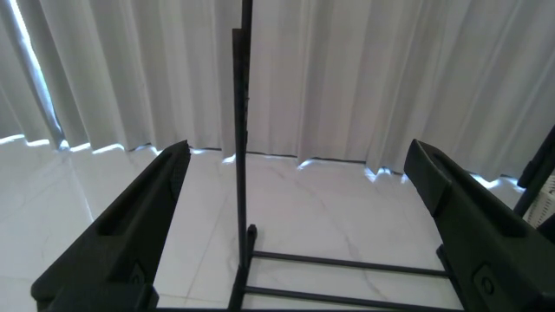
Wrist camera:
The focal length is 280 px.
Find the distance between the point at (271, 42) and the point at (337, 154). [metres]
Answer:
Straight line: 0.7 m.
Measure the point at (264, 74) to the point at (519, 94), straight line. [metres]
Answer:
About 1.1 m apart.
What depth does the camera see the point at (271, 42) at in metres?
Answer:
It's 1.2 m away.
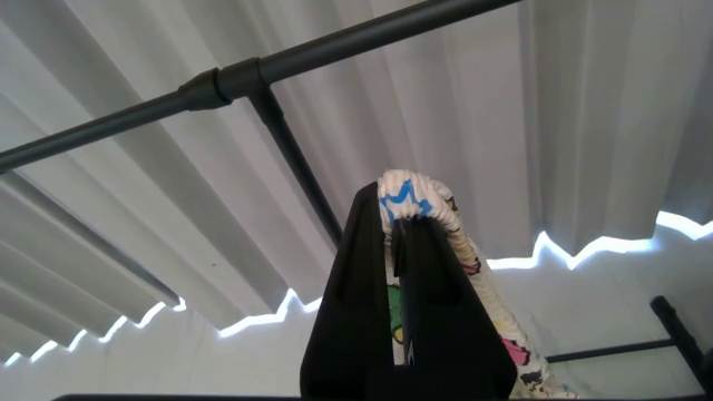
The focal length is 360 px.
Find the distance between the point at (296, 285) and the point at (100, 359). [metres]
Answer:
Straight line: 1.0 m.
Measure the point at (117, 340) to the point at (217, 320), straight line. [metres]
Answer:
About 0.5 m apart.
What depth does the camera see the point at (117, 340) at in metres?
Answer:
It's 1.6 m away.
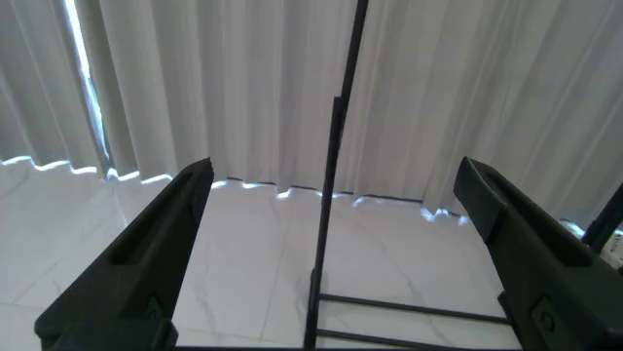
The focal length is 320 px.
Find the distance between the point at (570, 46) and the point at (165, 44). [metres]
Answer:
Straight line: 1.5 m.
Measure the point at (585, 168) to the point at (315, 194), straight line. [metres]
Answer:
About 1.2 m apart.
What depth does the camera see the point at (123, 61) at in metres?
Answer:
It's 1.3 m away.
